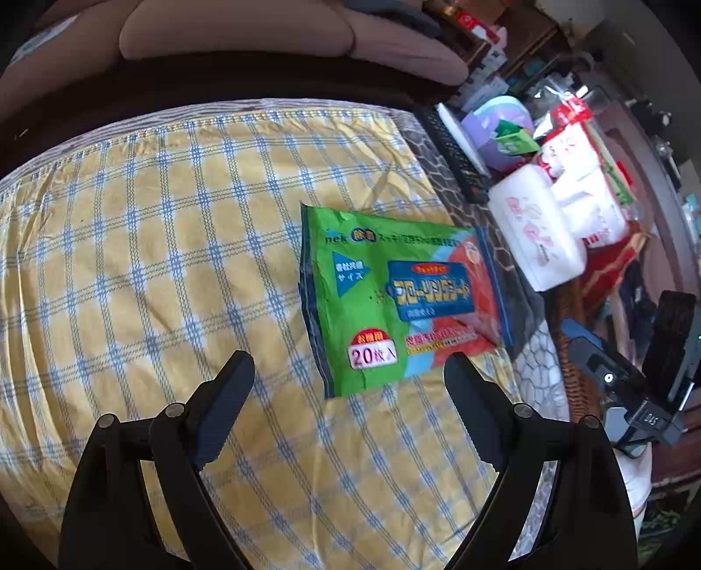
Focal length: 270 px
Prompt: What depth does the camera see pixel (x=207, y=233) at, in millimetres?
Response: Looks like 168mm.

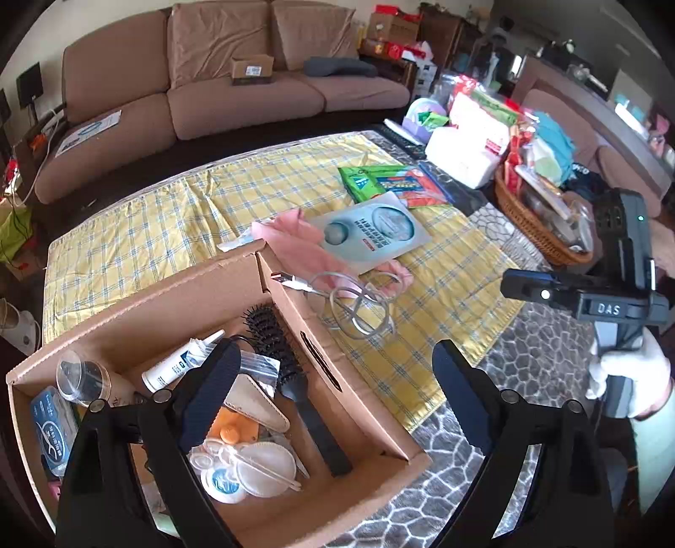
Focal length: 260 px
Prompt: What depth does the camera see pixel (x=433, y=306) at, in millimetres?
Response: Looks like 331mm.

